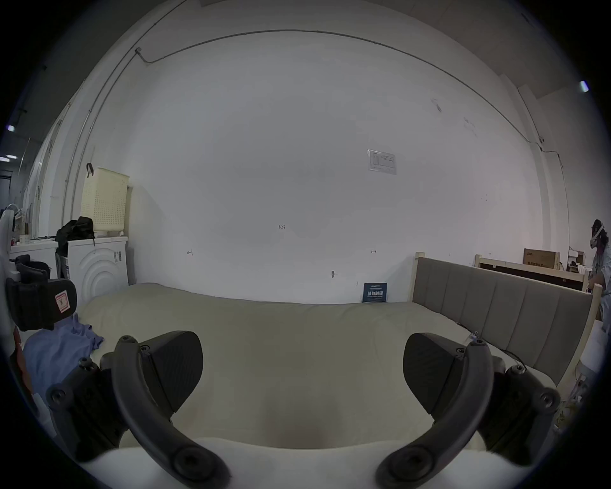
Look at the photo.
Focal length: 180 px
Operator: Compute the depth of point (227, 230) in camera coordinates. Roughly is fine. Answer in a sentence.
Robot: Point (227, 230) is at a depth of 109 cm.
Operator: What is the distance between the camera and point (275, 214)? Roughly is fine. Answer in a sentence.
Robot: Relative to the camera, point (275, 214) sits at a depth of 111 cm.
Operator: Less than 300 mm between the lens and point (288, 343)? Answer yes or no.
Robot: no
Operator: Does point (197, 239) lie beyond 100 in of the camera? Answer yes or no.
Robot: no
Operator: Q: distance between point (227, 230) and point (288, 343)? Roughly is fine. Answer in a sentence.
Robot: Point (227, 230) and point (288, 343) sit about 79 cm from each other.
